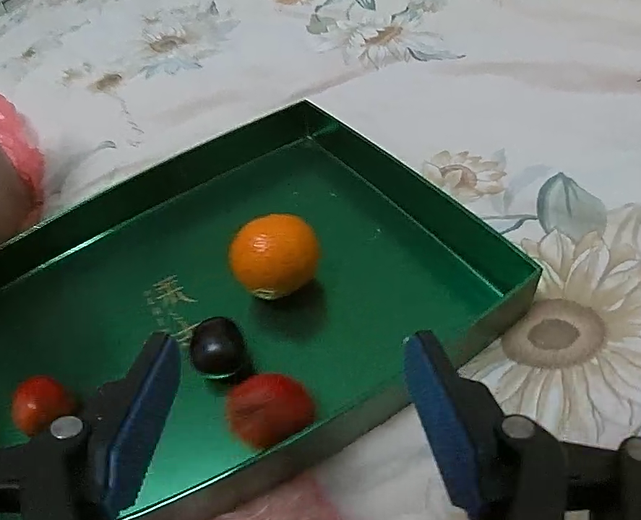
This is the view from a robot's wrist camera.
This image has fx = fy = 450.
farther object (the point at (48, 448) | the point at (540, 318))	point at (540, 318)
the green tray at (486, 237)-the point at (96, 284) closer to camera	green tray at (486, 237)
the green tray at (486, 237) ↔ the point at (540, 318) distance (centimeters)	5
